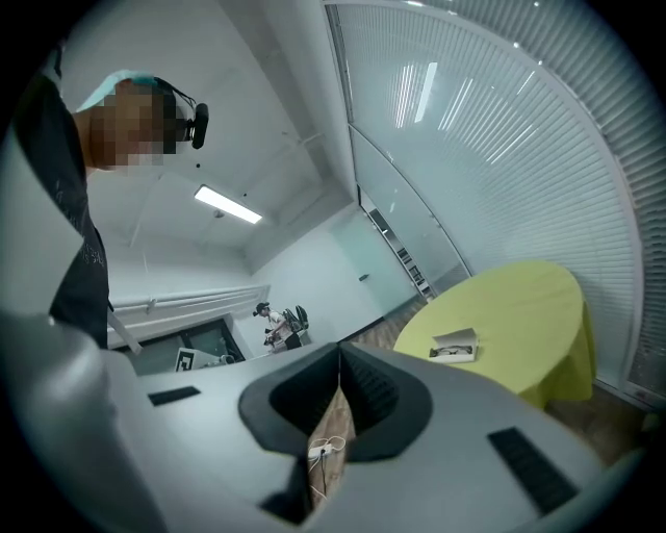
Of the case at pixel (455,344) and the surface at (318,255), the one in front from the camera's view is the case at pixel (455,344).
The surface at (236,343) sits 2.54 m from the camera.
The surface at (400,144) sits 0.90 m from the camera.
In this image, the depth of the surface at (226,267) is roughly 3.05 m.
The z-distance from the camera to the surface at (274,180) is 2.71 m.
